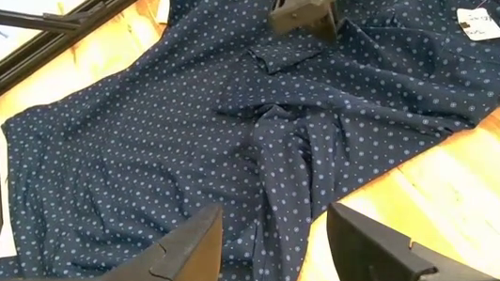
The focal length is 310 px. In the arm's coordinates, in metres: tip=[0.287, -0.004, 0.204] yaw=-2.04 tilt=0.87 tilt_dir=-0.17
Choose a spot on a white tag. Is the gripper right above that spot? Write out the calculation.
White tag: at (481, 28)
Spot straight below the gripper: (332, 278)
Offset right in the picture ~ 0.190 m
Offset up in the picture ~ 0.251 m
Picture right, in the arm's axes = (cos(yaw), sin(yaw)) = (cos(-2.04), sin(-2.04)) = (-0.452, -0.892)
Picture up, in the arm's axes = (-sin(yaw), cos(yaw)) = (0.892, -0.452)
Move = offset right * picture right + offset up * picture up = 0.190 * (-0.452, -0.892) + 0.251 * (0.892, -0.452) = (0.138, -0.283) m
New position = tip + move = (0.287, -0.004) + (0.138, -0.283) = (0.425, -0.287) m
Distance to move = sqrt(0.138**2 + (-0.283)**2) = 0.315 m
Lined up (within 0.02 m)? 0.315 >= 0.02, so no
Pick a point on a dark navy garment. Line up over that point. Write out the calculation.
Dark navy garment: at (251, 121)
Spot straight below the gripper: (332, 278)
Offset right in the picture ~ -0.078 m
Offset up in the picture ~ 0.188 m
Picture right, in the arm's axes = (cos(yaw), sin(yaw)) = (cos(-2.04), sin(-2.04)) = (-0.452, -0.892)
Picture up, in the arm's axes = (-sin(yaw), cos(yaw)) = (0.892, -0.452)
Move = offset right * picture right + offset up * picture up = -0.078 * (-0.452, -0.892) + 0.188 * (0.892, -0.452) = (0.203, -0.015) m
New position = tip + move = (0.287, -0.004) + (0.203, -0.015) = (0.490, -0.019) m
Distance to move = sqrt(0.203**2 + (-0.015)**2) = 0.204 m
Lined up already (within 0.02 m)? 0.204 >= 0.02, so no
